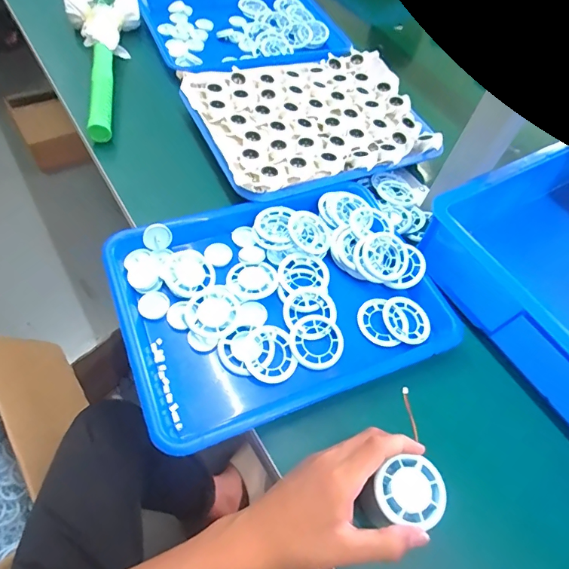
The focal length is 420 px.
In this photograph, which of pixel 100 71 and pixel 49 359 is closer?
pixel 100 71

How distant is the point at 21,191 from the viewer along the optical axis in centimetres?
150.2

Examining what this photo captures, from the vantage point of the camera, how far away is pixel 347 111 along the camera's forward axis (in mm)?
632

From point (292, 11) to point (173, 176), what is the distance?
440mm

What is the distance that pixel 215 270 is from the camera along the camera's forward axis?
1.582 feet

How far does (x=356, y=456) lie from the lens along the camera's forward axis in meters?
0.332

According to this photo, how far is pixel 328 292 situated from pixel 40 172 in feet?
4.771

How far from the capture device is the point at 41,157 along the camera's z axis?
150.2cm

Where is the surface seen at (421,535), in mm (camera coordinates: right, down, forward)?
(101, 185, 313)

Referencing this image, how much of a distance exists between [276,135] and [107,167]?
0.821 feet

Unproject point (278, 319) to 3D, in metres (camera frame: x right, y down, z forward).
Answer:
(-0.006, 0.037, 0.452)

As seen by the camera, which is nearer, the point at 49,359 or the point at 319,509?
the point at 319,509

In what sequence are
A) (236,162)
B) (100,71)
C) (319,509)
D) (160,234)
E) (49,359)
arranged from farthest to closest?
(49,359)
(100,71)
(236,162)
(160,234)
(319,509)

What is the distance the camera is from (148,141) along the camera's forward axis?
0.630 meters

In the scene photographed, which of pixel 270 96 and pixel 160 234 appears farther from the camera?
pixel 270 96

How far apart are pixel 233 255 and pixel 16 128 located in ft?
4.553

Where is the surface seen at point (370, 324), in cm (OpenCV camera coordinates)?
(9.6, 4.4, 47.2)

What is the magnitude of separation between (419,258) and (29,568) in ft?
1.949

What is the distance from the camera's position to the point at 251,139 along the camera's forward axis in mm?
573

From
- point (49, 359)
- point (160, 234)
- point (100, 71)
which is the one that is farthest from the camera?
point (49, 359)

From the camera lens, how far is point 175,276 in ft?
1.500

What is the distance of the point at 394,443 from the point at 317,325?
15.2cm

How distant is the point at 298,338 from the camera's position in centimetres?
44.4
